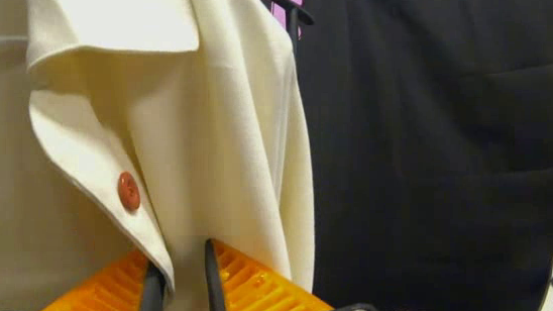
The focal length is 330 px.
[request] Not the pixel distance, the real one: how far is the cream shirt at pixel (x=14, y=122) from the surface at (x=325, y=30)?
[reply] about 1278 millimetres
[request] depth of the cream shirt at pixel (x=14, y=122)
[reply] about 132 millimetres
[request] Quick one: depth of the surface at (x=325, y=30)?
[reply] about 1231 millimetres
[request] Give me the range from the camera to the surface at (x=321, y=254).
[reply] about 1333 millimetres
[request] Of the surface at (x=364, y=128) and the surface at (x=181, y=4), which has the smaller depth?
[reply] the surface at (x=181, y=4)
